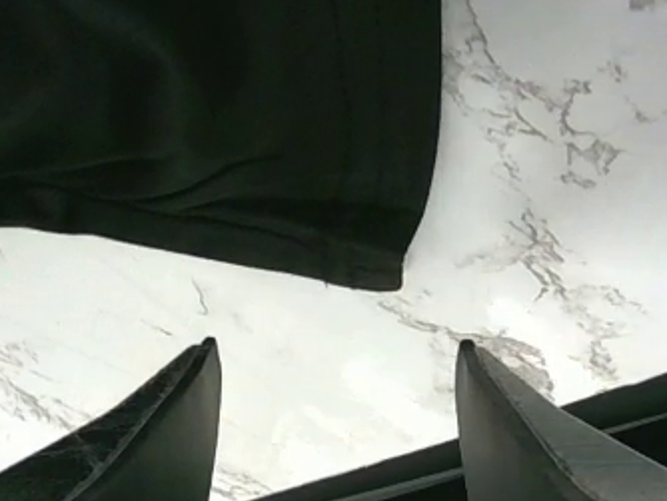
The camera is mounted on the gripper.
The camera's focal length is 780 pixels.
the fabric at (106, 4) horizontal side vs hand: left
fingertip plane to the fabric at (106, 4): 2.0 inches
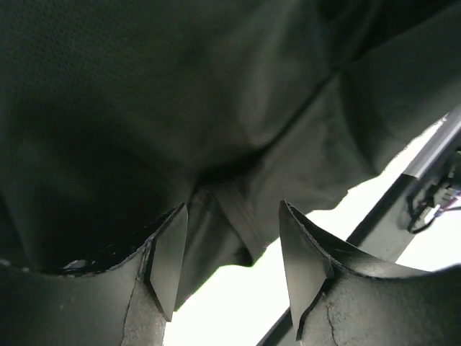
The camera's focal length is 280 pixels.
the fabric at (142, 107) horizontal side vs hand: left
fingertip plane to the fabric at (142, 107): 0.6 inches
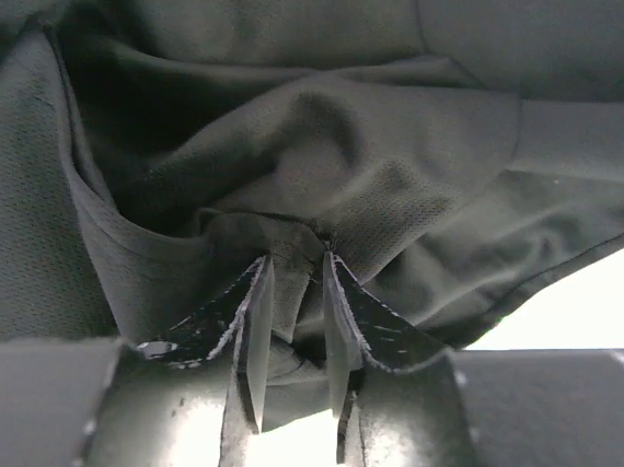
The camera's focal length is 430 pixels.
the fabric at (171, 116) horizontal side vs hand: left
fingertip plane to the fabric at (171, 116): 1.1 inches
